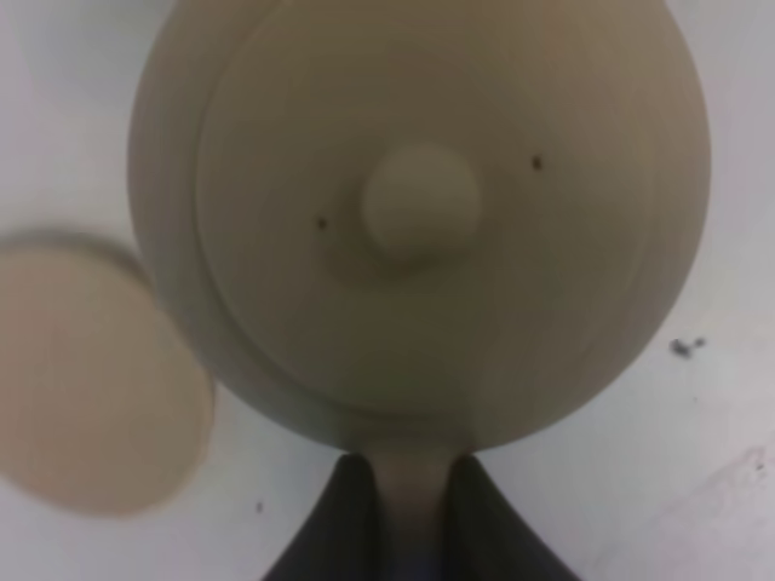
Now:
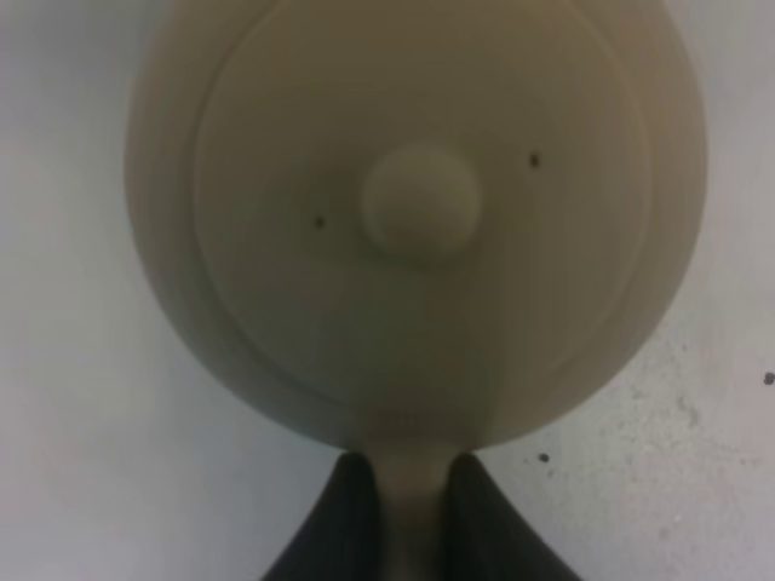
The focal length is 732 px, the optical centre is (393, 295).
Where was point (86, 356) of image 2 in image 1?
[6, 530]
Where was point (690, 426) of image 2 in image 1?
hidden
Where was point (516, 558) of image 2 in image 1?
on the gripper
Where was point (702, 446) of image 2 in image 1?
hidden
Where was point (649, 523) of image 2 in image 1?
hidden
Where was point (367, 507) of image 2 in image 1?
on the gripper
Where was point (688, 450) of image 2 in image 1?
hidden
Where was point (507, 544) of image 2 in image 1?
on the gripper
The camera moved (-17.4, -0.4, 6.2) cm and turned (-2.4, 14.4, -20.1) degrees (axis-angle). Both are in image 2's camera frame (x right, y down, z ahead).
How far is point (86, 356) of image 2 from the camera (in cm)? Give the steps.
Same point in image 1: (6, 530)
Lens distortion: small
Corrected for the turn = (6, 530) rotated by (2.4, -14.4, 20.1) degrees = (-333, 330)
Disparity in x = -333 - 86 = -419 px
Pixels from centre = -333 - 393 = -726 px
Depth = (focal length · move right - pixels from centre · move ahead) / disparity = (732 · (-17.4) - (-726) · 6.2) / (-419) = (-12736.8 - (-4501.2)) / (-419) = -8235.6 / (-419) = 19.7 cm
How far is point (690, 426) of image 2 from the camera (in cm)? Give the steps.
Same point in image 1: hidden, so can't triangulate
Estimated depth ≈ 18.5 cm
